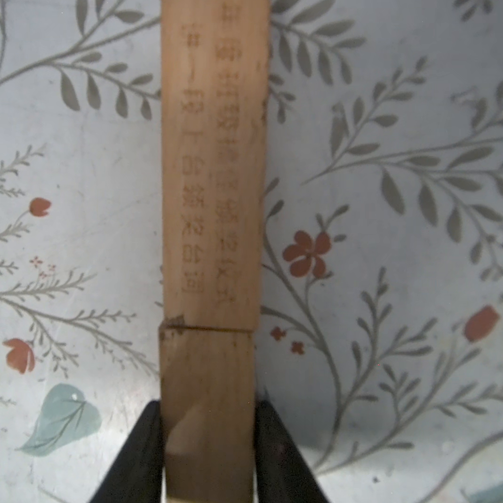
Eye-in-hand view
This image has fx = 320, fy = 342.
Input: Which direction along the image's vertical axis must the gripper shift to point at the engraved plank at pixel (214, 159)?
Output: up
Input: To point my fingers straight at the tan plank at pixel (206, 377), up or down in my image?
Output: up
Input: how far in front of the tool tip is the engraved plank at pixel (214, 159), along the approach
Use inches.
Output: 0.4
